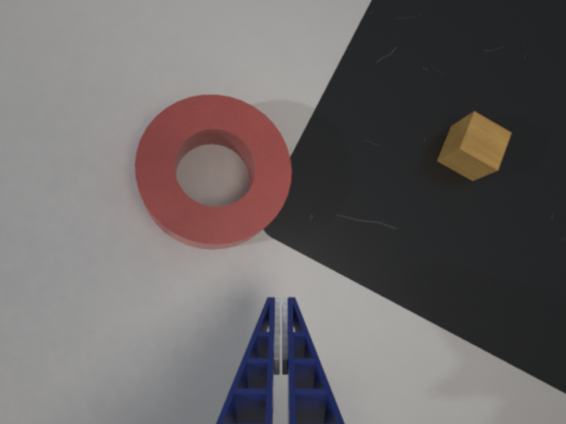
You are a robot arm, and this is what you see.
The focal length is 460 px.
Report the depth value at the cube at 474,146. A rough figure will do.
Roughly 21 cm
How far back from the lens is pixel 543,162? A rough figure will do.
Roughly 24 cm
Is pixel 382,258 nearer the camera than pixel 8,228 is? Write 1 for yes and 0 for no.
0
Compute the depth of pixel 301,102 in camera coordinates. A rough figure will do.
Roughly 22 cm
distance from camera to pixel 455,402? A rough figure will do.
Roughly 21 cm
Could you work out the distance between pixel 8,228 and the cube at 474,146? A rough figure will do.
Roughly 20 cm
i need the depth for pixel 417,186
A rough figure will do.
Roughly 22 cm
